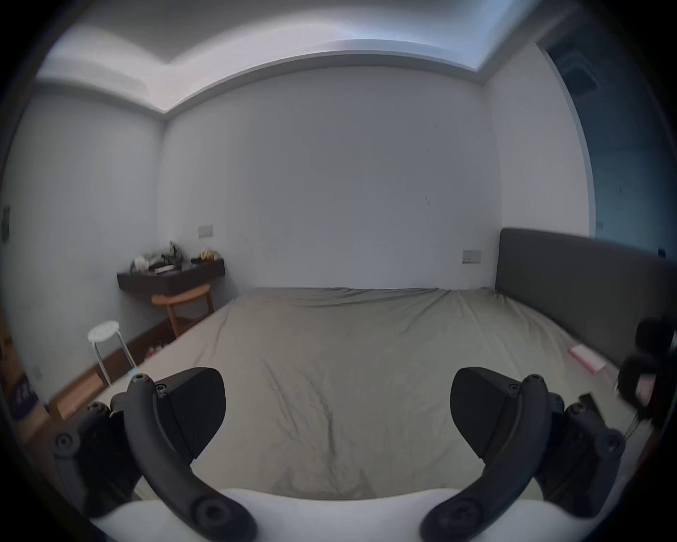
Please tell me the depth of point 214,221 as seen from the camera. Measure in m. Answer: approximately 1.463 metres
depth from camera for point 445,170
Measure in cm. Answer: approximately 119.9 centimetres
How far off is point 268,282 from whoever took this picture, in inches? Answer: approximately 59.9 inches
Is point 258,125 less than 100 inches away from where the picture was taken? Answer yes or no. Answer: yes
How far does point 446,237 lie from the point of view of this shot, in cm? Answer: approximately 130.6 centimetres
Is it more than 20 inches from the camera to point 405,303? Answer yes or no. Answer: yes
